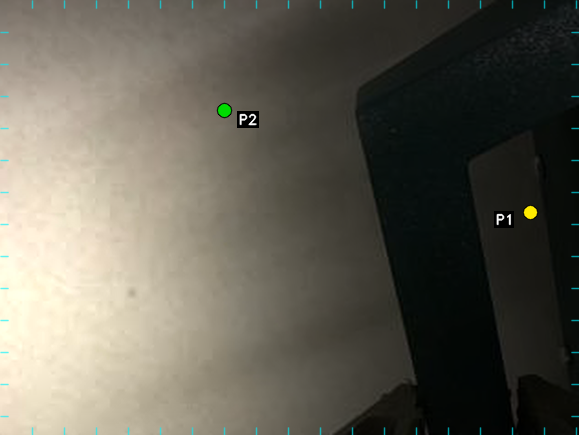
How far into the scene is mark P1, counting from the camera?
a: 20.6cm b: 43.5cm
a
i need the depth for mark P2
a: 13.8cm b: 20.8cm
b
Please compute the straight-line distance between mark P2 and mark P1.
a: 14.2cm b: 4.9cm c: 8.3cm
c
